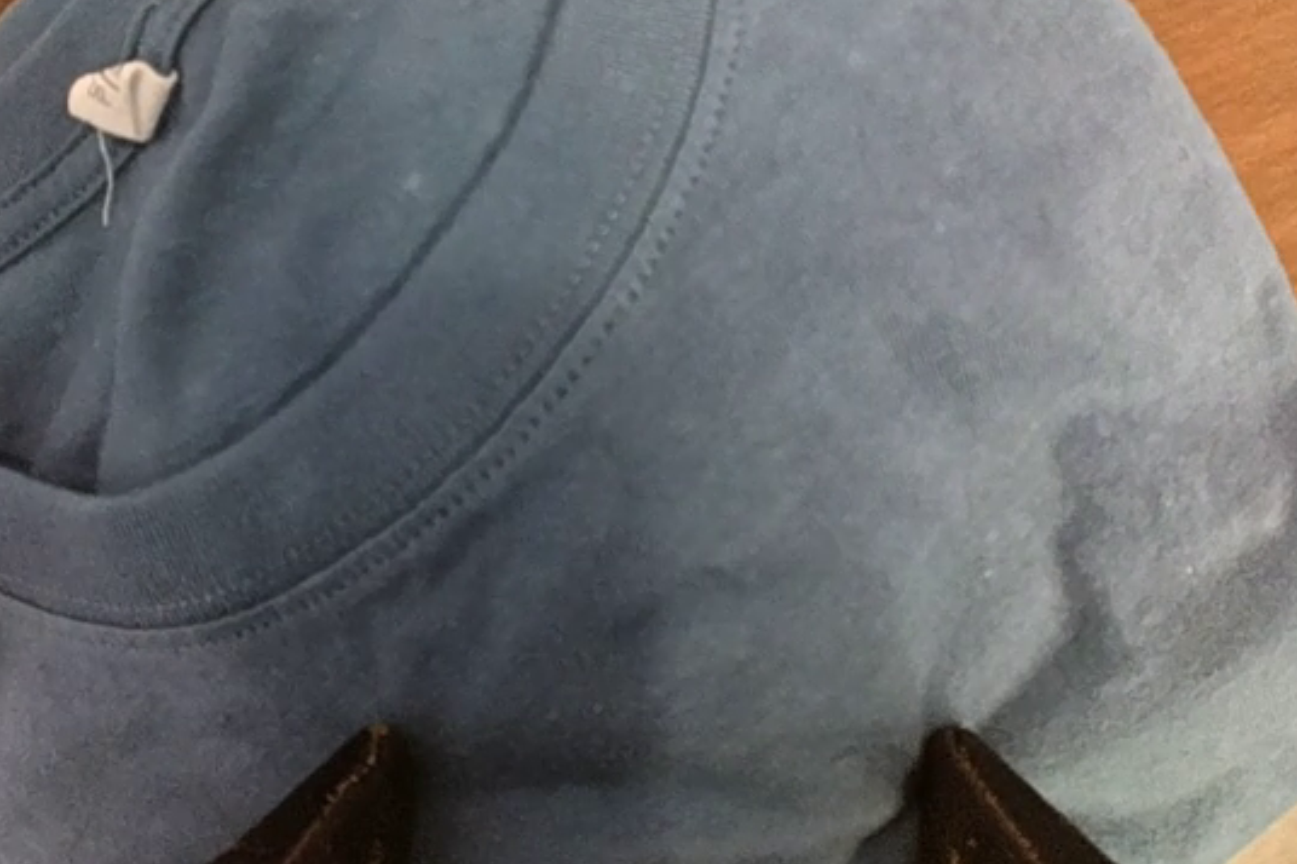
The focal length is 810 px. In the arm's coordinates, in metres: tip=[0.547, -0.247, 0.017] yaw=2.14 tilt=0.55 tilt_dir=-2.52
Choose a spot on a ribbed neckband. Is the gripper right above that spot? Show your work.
Ribbed neckband: at (637, 235)
Where the gripper would land: (665, 778)
Offset right in the image ≈ -0.005 m
Offset up in the image ≈ 0.067 m
Image right, in the arm's axes = (cos(yaw), sin(yaw)) = (cos(2.14), sin(2.14)) = (-0.539, 0.842)
Image up, in the arm's axes = (-sin(yaw), cos(yaw)) = (-0.842, -0.539)
Move = offset right · image right + offset up · image up = -0.005 · (-0.539, 0.842) + 0.067 · (-0.842, -0.539) = (-0.054, -0.040) m
Target = tip + move = (0.547, -0.247) + (-0.054, -0.040) = (0.493, -0.287) m
Distance to move = √((-0.054)² + (-0.040)²) = 0.067 m
Lined up (within 0.02 m)? 0.067 ≥ 0.02, so no
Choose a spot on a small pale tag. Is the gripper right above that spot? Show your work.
Small pale tag: at (119, 102)
Where the gripper would land: (665, 778)
Offset right in the image ≈ -0.080 m
Offset up in the image ≈ 0.089 m
Image right, in the arm's axes = (cos(yaw), sin(yaw)) = (cos(2.14), sin(2.14)) = (-0.539, 0.842)
Image up, in the arm's axes = (-sin(yaw), cos(yaw)) = (-0.842, -0.539)
Move = offset right · image right + offset up · image up = -0.080 · (-0.539, 0.842) + 0.089 · (-0.842, -0.539) = (-0.032, -0.115) m
Target = tip + move = (0.547, -0.247) + (-0.032, -0.115) = (0.515, -0.362) m
Distance to move = √((-0.032)² + (-0.115)²) = 0.119 m
Lined up (within 0.02 m)? 0.119 ≥ 0.02, so no
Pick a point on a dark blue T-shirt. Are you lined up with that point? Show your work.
Dark blue T-shirt: at (831, 359)
Where the gripper would land: (665, 778)
Offset right in the image ≈ 0.019 m
Offset up in the image ≈ 0.053 m
Image right, in the arm's axes = (cos(yaw), sin(yaw)) = (cos(2.14), sin(2.14)) = (-0.539, 0.842)
Image up, in the arm's axes = (-sin(yaw), cos(yaw)) = (-0.842, -0.539)
Move = offset right · image right + offset up · image up = 0.019 · (-0.539, 0.842) + 0.053 · (-0.842, -0.539) = (-0.055, -0.013) m
Target = tip + move = (0.547, -0.247) + (-0.055, -0.013) = (0.492, -0.260) m
Distance to move = √((-0.055)² + (-0.013)²) = 0.057 m
Lined up (within 0.02 m)? 0.057 ≥ 0.02, so no
